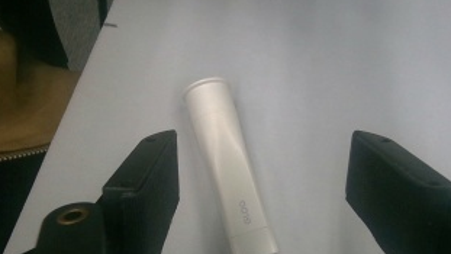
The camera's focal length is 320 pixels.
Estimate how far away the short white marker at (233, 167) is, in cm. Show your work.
Physical size: about 1.8 cm
Edge pixels: (213, 174), (249, 163)
Apparent size = sqrt((249 - 213)^2 + (174 - 163)^2) = 38 px
Distance from the camera = focal length * physical size / apparent size = 320 * 1.8 / 38 = 15.2 cm
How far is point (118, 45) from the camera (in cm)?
19.5
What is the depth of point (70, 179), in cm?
16.2
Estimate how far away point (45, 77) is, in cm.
28.9
